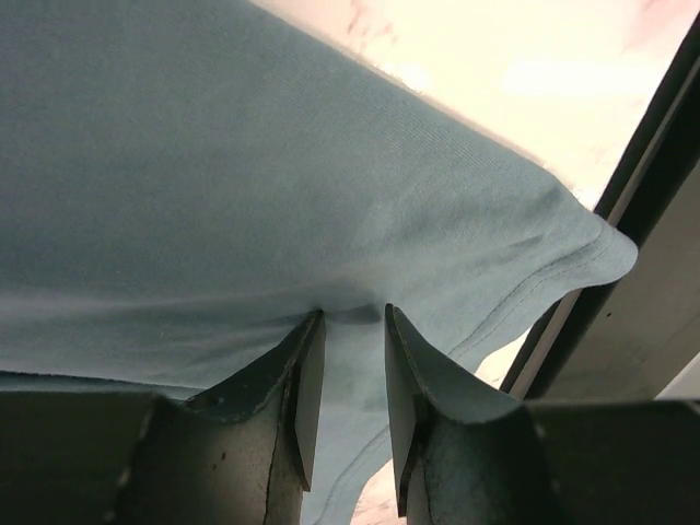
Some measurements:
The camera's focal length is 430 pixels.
Q1. Looking at this photo, is the spot at pixel (60, 326) farther from the camera than the spot at pixel (617, 430)?
A1. yes

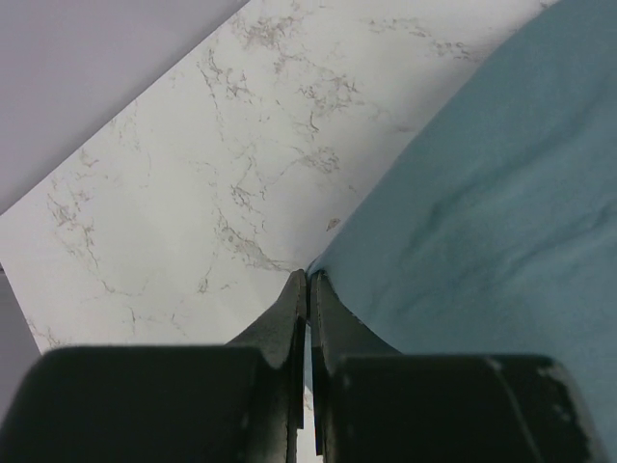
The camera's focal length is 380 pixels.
Q2. Looking at this photo, is the spot at pixel (457, 281) farther from the camera than the spot at pixel (133, 268)?
A2. no

